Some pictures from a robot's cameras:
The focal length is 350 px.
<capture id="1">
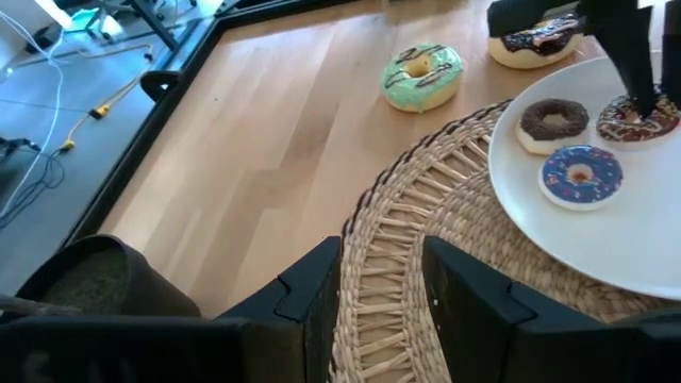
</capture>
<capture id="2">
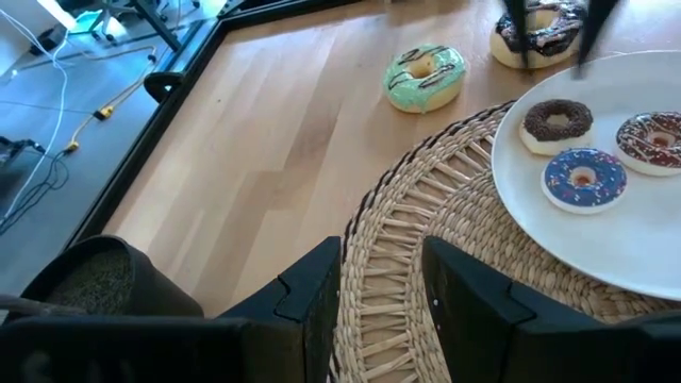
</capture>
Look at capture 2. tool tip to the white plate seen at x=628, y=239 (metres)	0.207
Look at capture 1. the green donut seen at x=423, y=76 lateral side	right
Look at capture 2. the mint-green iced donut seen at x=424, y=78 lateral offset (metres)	0.071 right
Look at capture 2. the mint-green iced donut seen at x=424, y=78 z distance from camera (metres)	0.342
